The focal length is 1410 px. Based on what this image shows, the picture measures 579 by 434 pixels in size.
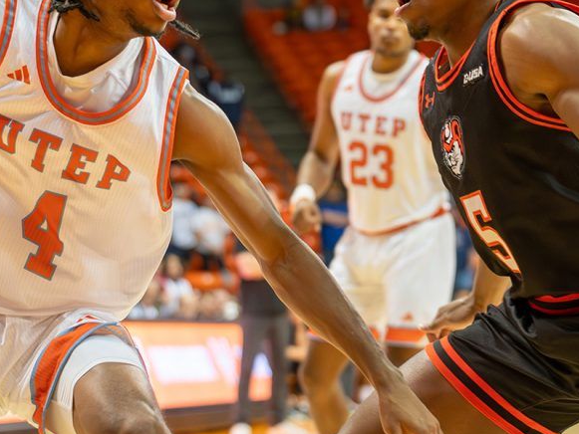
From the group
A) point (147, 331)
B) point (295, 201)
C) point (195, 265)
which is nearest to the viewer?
point (295, 201)

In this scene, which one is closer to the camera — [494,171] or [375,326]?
[494,171]

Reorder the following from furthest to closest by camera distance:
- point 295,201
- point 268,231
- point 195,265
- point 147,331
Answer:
1. point 195,265
2. point 147,331
3. point 295,201
4. point 268,231

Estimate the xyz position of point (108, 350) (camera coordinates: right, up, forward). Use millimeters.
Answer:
(-458, -339, 3557)

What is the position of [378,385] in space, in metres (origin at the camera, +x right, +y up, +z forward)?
(0.22, -0.42, 3.50)

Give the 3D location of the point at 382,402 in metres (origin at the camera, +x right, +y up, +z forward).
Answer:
(0.23, -0.46, 3.50)

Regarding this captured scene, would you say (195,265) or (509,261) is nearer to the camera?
(509,261)

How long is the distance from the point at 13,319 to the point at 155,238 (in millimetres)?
455

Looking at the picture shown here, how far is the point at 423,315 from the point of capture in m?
6.74

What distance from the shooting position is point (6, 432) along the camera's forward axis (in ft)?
33.6

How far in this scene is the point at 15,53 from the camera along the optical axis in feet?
12.3

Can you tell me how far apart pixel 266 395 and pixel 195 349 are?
142 centimetres

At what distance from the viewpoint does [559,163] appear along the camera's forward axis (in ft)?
11.8

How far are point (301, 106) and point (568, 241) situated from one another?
62.1ft

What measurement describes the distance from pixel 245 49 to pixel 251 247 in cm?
2073

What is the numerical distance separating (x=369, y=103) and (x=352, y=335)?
3395 mm

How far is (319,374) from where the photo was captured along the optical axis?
660cm

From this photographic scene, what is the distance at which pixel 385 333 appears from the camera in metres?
6.93

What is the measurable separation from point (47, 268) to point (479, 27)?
133 cm

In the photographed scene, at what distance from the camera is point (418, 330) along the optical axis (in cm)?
666

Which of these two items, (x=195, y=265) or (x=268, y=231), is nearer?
(x=268, y=231)

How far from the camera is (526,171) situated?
3.62 m

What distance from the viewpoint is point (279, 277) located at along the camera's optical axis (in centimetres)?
363
